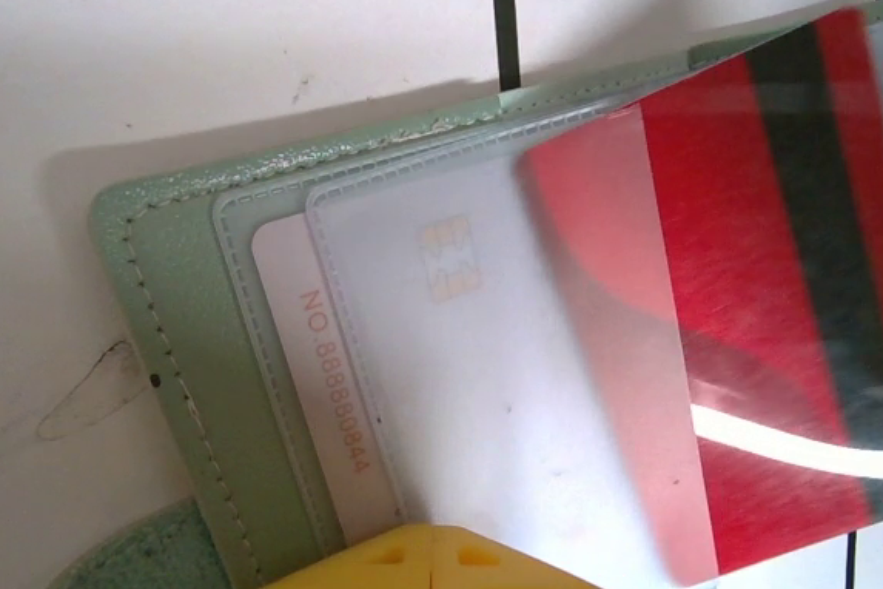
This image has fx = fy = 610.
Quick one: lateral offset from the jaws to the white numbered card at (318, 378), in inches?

Left: 0.6in.

